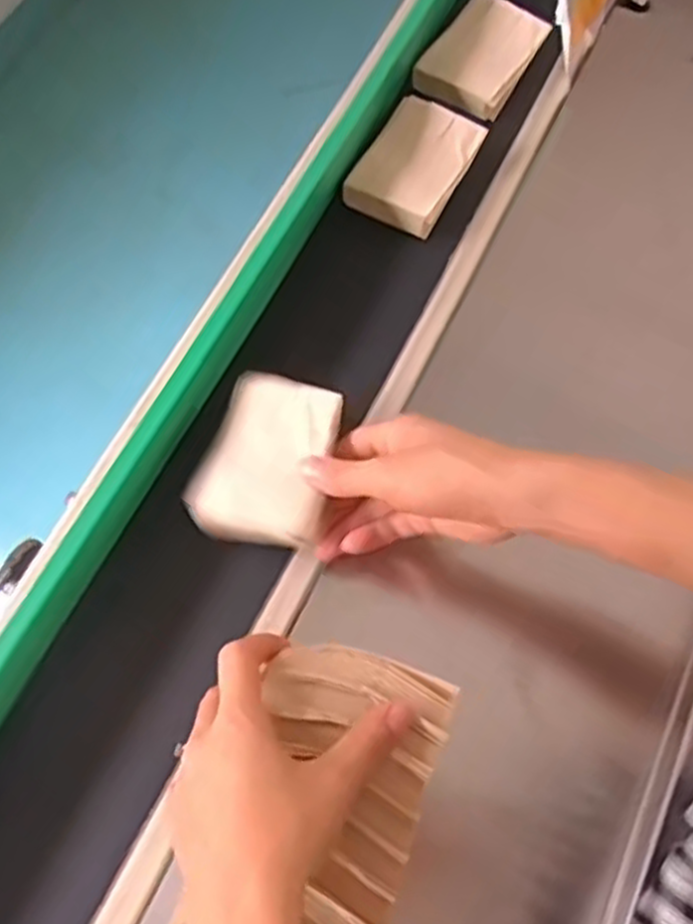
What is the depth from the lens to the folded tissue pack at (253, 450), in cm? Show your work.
Edge pixels: (283, 376), (241, 542)
Real size across the line of sight ≈ 10.7 cm
Size in the image = sqrt((283 - 241)^2 + (542 - 376)^2) = 171 px
Focal length ≈ 800 px
Distance from the camera = focal length * real size / size in the image = 800 * 10.7 / 171 = 50.1 cm
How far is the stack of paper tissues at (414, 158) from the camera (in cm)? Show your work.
Edge pixels: (447, 108), (380, 221)
Real size across the line of sight ≈ 10.3 cm
Size in the image = sqrt((447 - 380)^2 + (221 - 108)^2) = 131 px
Distance from the camera = focal length * real size / size in the image = 800 * 10.3 / 131 = 62.9 cm
